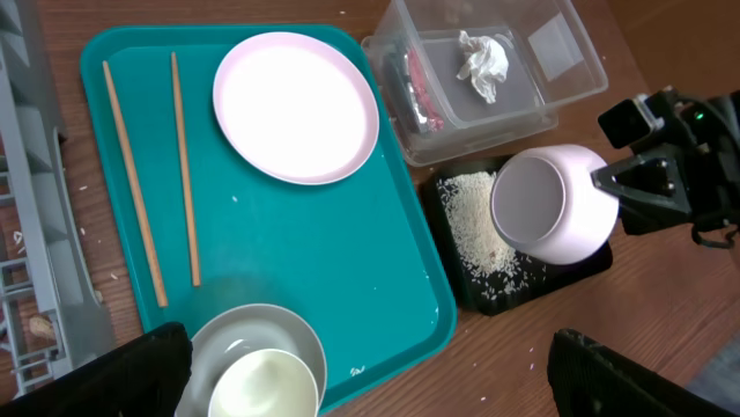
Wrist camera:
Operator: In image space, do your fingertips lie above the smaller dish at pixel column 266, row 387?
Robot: yes
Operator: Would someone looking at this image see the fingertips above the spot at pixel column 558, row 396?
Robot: yes
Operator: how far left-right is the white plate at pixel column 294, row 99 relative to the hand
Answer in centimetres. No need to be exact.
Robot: 9 to the left
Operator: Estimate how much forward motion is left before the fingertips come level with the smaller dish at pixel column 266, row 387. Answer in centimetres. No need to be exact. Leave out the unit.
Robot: 14
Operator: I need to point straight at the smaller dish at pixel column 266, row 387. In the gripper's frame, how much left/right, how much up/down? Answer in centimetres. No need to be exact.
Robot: 8 to the left and 19 down
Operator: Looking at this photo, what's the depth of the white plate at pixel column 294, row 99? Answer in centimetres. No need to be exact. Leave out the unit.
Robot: 43
